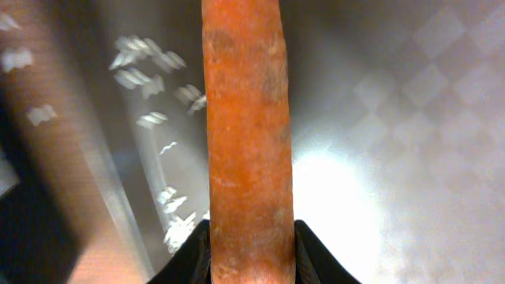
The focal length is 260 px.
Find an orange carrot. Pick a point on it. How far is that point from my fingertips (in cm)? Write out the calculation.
Where the fingertips would meet: at (251, 233), depth: about 9.5 cm
Orange carrot: at (248, 135), depth: about 7.3 cm
Forward = object depth - fingertip depth = 7.3 - 9.5 = -2.2 cm
Right of the fingertips: about -0.1 cm
Down from the fingertips: about -3.6 cm
Distance = sqrt(forward^2 + right^2 + down^2) = sqrt((-2.2)^2 + (-0.1)^2 + (-3.6)^2) = 4.2 cm
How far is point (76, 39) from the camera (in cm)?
9.1
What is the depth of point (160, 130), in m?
0.107
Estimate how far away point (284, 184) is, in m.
0.079
